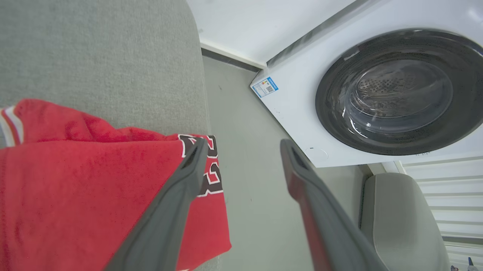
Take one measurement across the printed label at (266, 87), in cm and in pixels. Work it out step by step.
Real span: about 9.9 cm
Edges: (255, 93), (274, 83)
Span in pixels = sqrt((274 - 255)^2 + (93 - 83)^2) = 21 px
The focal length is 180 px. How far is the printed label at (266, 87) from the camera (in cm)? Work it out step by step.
Distance from the camera = focal length * real span / span in pixels = 180 * 9.9 / 21 = 84.9 cm
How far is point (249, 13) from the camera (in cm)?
58.2
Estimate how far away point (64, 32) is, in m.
0.171
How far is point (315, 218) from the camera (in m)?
0.066
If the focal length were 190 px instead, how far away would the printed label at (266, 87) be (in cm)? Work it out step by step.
Distance from the camera = focal length * real span / span in pixels = 190 * 9.9 / 21 = 89.6 cm
